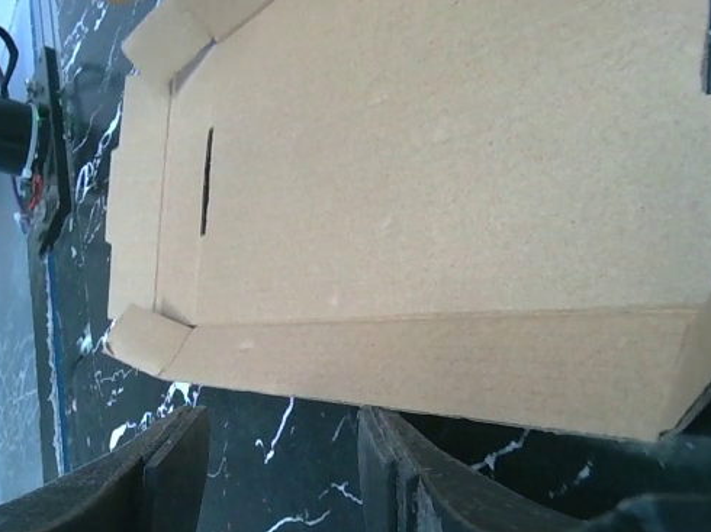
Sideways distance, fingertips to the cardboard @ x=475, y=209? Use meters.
0.050 meters right.
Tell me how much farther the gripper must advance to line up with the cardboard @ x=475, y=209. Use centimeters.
3.6 centimeters.
